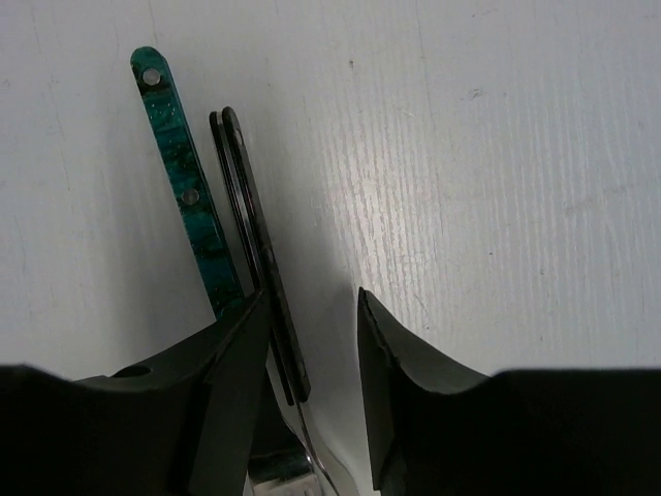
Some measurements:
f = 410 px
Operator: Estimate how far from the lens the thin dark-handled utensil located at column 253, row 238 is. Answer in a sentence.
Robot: It's 15.7 cm away.
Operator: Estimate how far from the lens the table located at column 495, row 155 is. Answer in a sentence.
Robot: It's 16.5 cm away.
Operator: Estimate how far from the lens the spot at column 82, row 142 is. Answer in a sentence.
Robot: It's 15.3 cm away.
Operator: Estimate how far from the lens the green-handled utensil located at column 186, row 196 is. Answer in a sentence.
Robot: It's 14.9 cm away.
